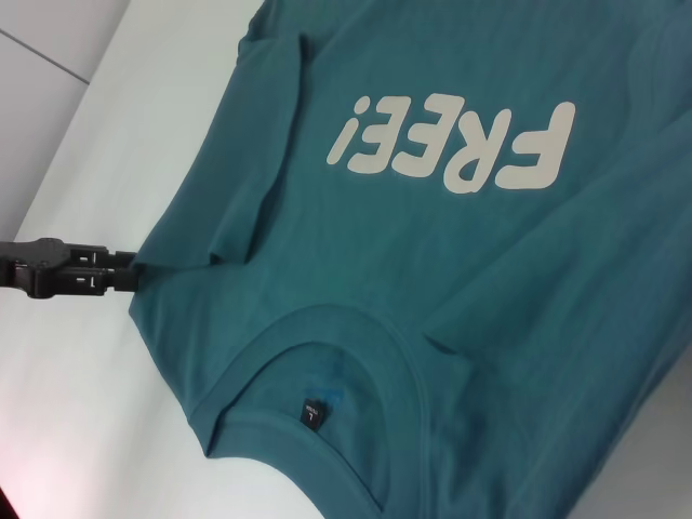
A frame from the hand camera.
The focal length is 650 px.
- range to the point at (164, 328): 0.516m
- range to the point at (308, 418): 0.381m
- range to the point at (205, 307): 0.490m
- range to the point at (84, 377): 0.580m
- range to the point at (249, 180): 0.504m
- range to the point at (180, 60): 0.691m
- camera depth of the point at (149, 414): 0.492m
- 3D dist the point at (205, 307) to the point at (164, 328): 0.050m
